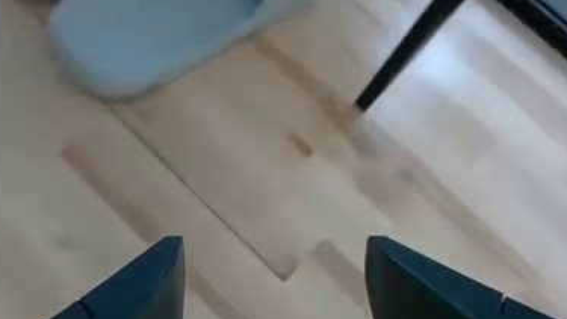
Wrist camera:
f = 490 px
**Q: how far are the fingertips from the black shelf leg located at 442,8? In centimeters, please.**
roughly 22.9 centimeters

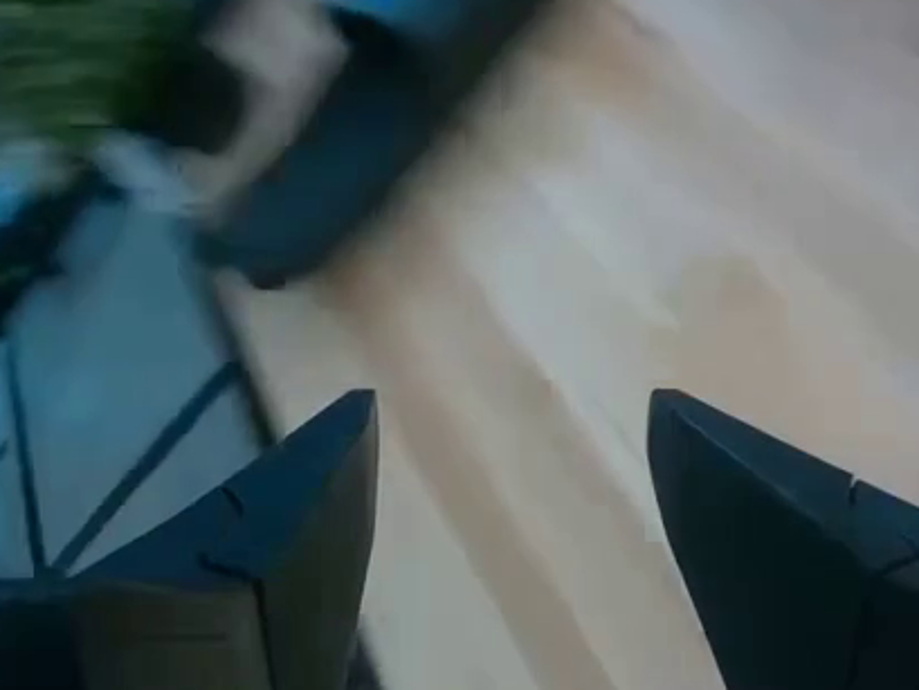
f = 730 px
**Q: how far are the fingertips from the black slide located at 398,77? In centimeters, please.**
roughly 29.6 centimeters

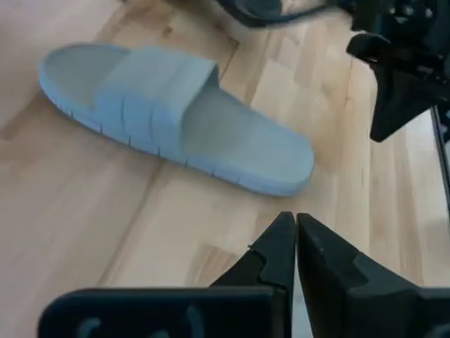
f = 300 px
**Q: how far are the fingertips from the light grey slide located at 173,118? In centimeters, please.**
roughly 17.8 centimeters

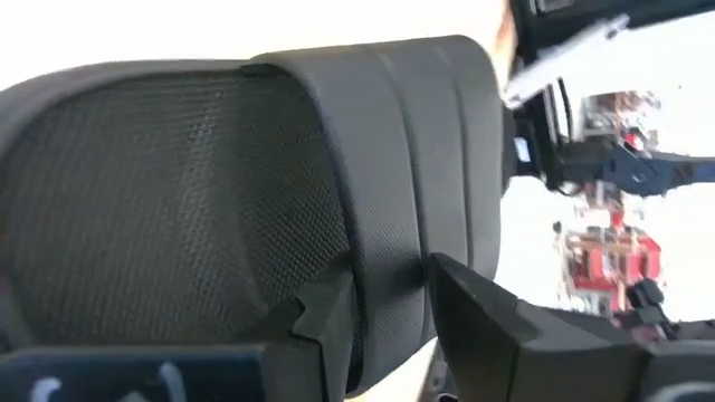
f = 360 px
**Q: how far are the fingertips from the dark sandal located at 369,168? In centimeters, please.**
roughly 3.1 centimeters

